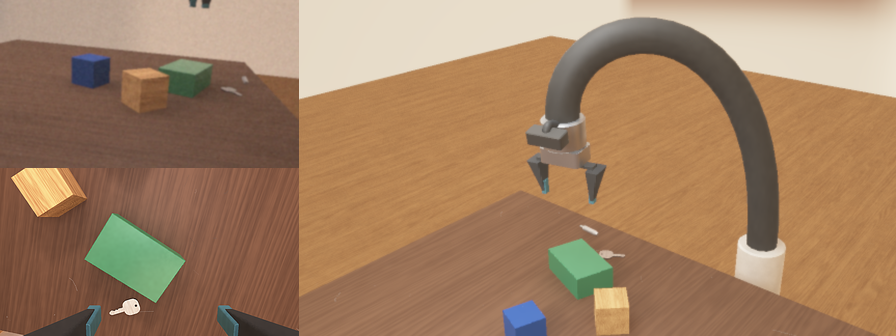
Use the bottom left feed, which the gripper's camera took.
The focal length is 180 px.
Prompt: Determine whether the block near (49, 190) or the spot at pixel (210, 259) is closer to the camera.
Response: The block near (49, 190) is nearer.

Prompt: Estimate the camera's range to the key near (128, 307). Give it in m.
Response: Roughly 0.299 m.

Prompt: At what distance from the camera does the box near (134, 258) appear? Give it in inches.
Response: The box near (134, 258) sits about 9.6 in away.

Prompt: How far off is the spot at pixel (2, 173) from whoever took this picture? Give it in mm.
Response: Somewhere near 265 mm.

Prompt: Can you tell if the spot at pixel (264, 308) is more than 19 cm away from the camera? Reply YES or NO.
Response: YES

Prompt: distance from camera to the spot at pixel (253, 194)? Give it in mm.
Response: I'd say 271 mm.

